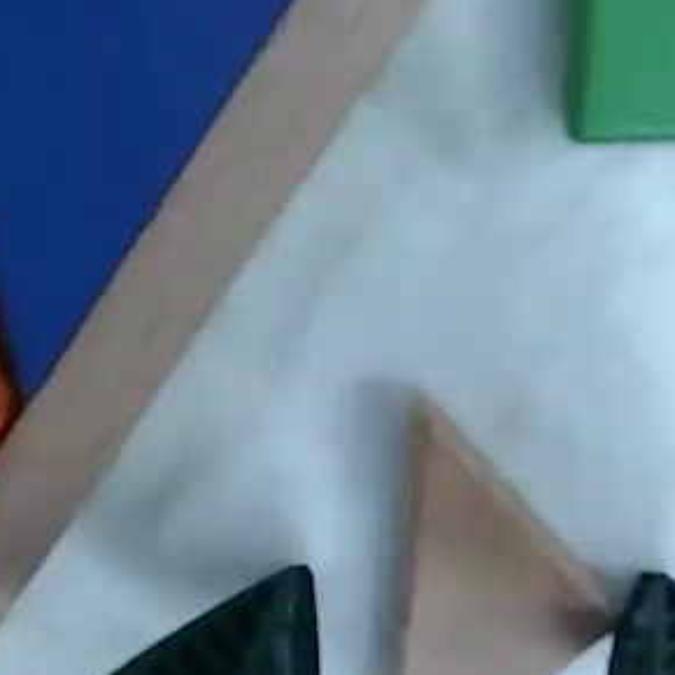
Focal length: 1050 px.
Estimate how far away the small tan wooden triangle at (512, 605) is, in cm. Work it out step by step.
Real size ≈ 2.3 cm
Edges: (404, 595), (608, 614)
Size in the image = √((608 − 404)² + (614 − 595)²) = 205 px
Depth = focal length × real size ÷ size in the image = 1050 × 2.3 ÷ 205 = 11.8 cm
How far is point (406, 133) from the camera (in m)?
0.10
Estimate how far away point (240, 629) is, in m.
0.11
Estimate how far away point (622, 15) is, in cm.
8.8
